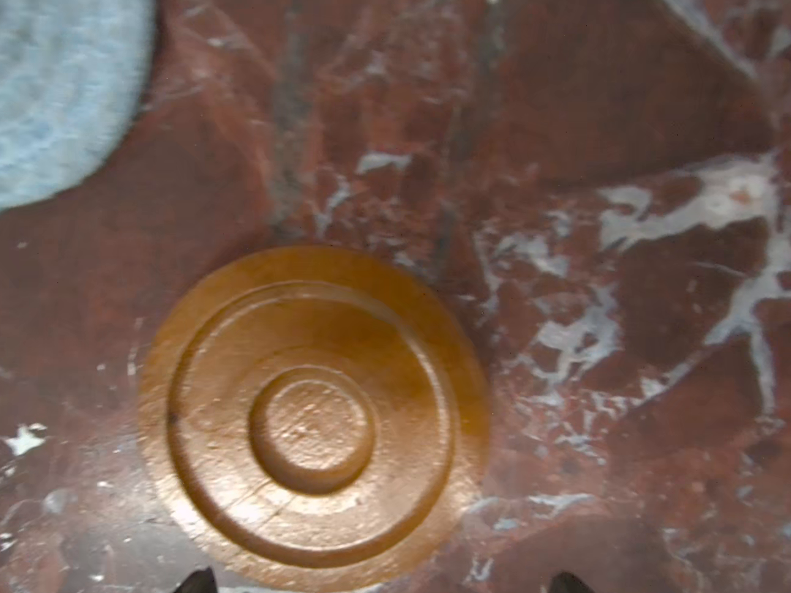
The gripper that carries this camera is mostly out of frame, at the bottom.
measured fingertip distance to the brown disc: 55 mm
